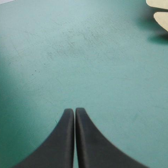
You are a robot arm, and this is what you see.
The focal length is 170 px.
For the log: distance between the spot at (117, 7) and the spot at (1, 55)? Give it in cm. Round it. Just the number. 40
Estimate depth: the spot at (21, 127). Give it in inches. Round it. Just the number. 13
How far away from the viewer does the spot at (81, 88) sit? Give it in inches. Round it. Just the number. 15
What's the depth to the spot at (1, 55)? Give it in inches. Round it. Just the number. 18
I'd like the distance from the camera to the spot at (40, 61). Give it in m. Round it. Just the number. 0.44
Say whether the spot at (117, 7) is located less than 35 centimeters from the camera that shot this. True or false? False.
